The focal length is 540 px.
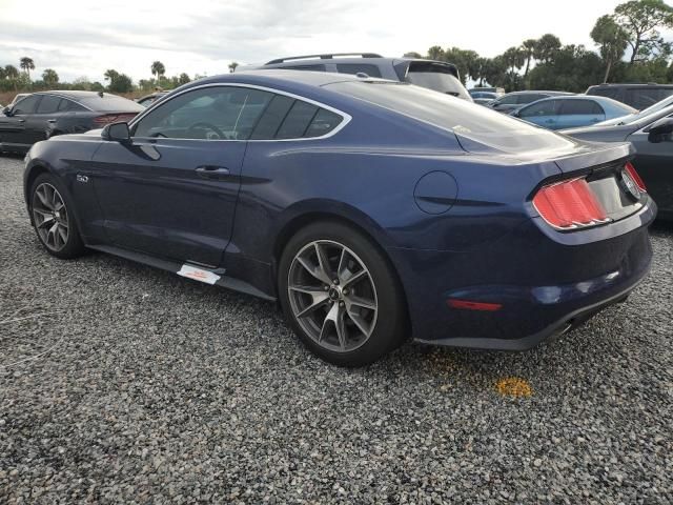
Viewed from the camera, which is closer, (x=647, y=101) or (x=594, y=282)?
(x=594, y=282)

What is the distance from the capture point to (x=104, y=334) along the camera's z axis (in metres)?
3.14

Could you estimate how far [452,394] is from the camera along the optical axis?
8.39 feet

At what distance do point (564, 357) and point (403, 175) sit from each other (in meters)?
1.35

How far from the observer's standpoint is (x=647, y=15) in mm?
64188

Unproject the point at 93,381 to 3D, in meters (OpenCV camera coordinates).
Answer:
(-1.19, 0.63, 2.64)

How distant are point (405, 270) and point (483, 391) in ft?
2.31

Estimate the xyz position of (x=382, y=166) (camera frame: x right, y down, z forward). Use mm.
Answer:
(211, -395, 2496)

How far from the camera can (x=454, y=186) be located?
229 centimetres

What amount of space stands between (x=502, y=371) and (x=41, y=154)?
3.91 m

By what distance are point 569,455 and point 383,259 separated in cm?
110

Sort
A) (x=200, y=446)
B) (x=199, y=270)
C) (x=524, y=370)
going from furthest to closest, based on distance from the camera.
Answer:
(x=199, y=270) → (x=524, y=370) → (x=200, y=446)

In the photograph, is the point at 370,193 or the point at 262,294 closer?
the point at 370,193

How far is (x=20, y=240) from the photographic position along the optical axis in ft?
16.7

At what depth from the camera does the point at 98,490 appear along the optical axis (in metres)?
1.94

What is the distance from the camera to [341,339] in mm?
2736

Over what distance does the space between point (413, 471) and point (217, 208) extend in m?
1.84

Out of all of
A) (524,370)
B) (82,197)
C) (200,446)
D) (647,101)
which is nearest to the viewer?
(200,446)

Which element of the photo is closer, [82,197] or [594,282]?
[594,282]

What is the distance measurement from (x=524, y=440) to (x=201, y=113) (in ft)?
8.72

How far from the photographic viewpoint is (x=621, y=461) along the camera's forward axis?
207 cm

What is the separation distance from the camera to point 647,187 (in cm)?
529

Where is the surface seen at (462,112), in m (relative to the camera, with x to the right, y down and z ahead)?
(0.71, -0.79, 3.05)
